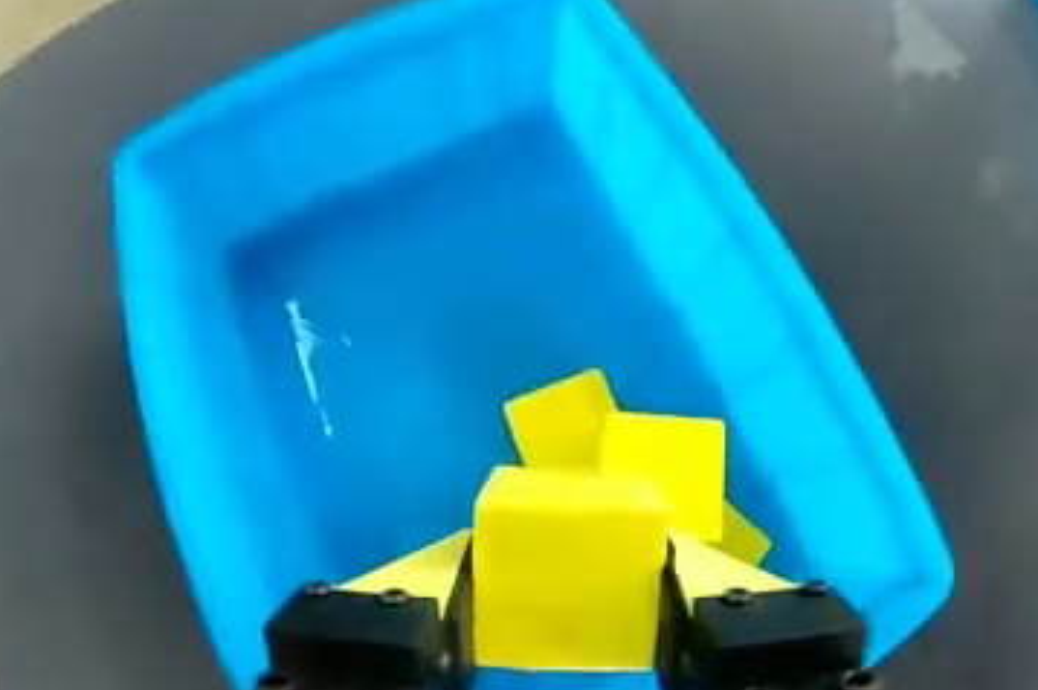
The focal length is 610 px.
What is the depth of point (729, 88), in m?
0.258
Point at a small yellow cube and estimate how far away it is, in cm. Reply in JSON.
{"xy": [558, 418], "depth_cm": 17.1}
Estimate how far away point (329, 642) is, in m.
0.069
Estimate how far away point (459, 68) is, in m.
0.202
